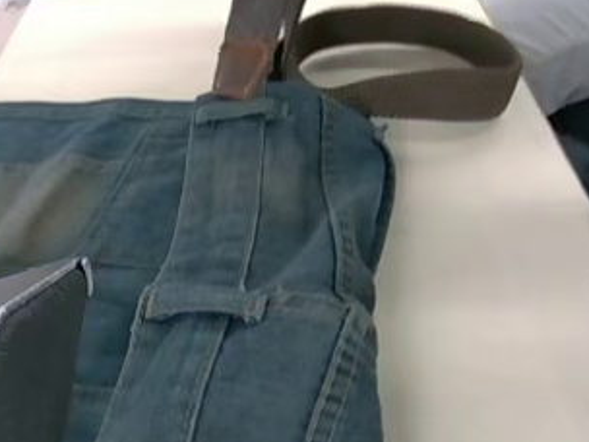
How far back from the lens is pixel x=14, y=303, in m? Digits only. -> 0.08
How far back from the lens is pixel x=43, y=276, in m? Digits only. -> 0.09
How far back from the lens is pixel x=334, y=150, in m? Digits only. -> 0.43
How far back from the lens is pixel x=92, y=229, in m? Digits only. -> 0.41
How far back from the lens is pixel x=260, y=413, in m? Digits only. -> 0.28
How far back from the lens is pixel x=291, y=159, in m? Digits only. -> 0.42
